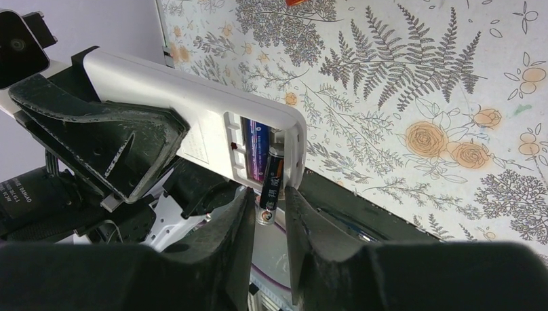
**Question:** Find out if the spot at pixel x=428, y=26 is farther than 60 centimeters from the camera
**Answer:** No

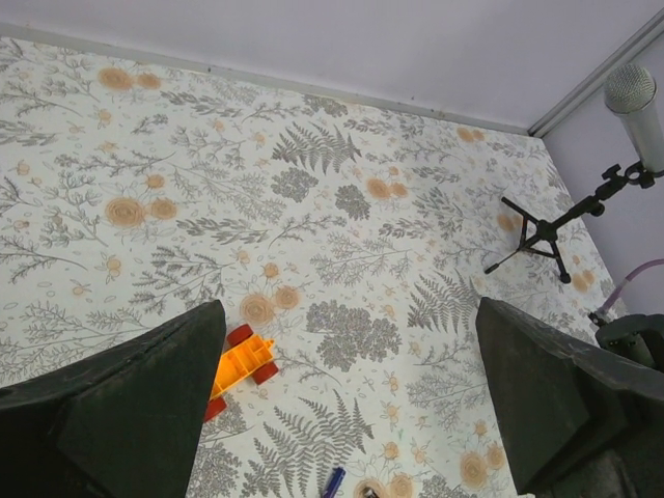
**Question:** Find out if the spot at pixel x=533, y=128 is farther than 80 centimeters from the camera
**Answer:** Yes

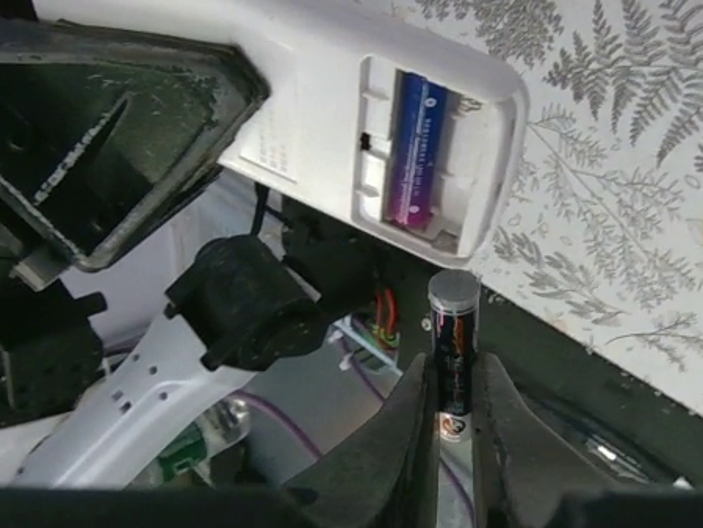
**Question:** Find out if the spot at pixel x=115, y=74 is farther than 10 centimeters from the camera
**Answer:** Yes

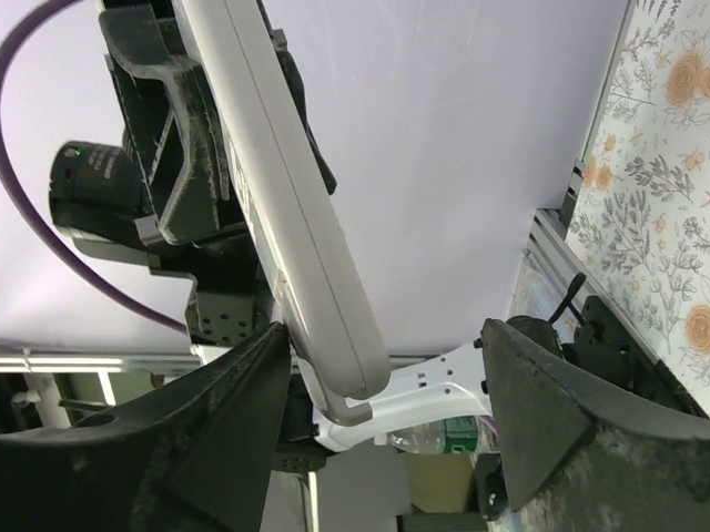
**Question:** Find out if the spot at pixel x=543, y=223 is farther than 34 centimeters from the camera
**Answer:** Yes

